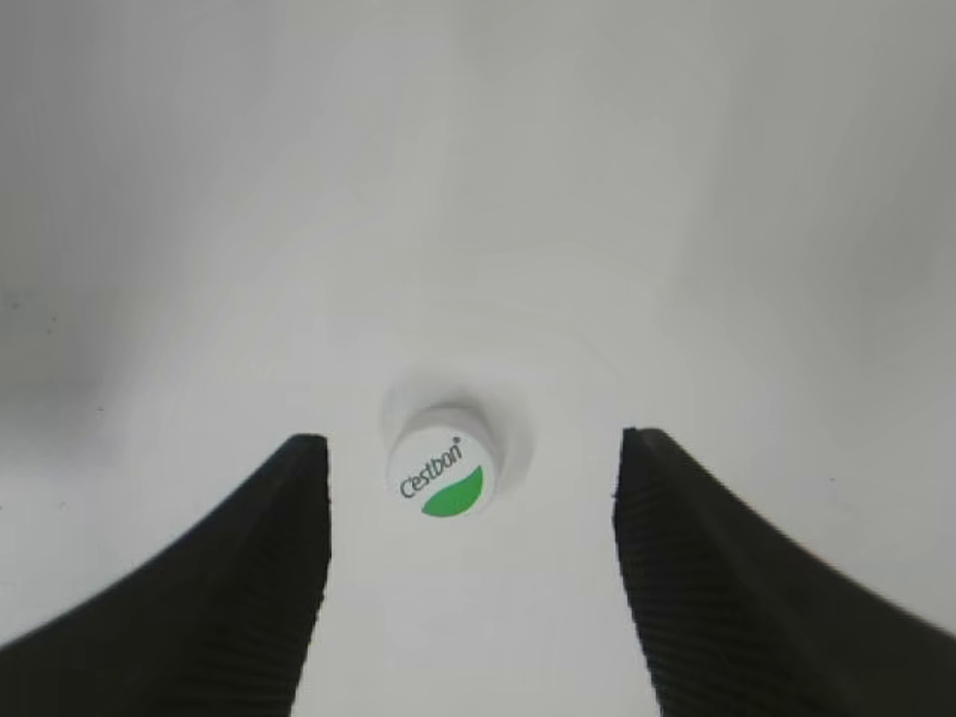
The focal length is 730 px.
approach-axis distance from the gripper tips to the cap: 6.4 cm
horizontal and vertical gripper correction for the cap: 0.0 cm to the left, then 5.0 cm down
